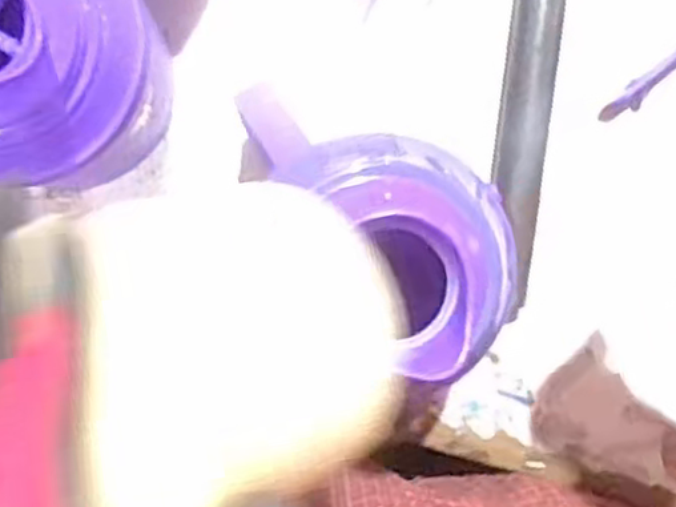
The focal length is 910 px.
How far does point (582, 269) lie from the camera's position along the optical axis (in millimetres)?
668

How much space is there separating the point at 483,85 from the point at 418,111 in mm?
47

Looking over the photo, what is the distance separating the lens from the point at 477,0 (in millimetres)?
652

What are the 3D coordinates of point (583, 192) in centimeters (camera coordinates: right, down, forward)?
(16.6, -4.1, 66.9)

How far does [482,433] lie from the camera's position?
666mm

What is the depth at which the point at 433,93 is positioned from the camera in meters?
0.66

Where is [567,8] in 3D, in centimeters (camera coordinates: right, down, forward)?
(15.1, -16.5, 65.8)

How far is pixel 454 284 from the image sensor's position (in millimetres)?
428

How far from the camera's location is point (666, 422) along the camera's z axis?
67.4cm

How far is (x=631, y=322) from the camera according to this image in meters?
0.67

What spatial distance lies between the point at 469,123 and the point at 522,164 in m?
0.05

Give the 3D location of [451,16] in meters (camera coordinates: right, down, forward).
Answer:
(0.075, -0.162, 0.654)

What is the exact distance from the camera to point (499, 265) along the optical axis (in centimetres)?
46.8

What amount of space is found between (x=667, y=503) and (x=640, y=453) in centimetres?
4.2

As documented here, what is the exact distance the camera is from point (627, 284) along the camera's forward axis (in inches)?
26.47

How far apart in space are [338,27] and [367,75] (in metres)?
0.04
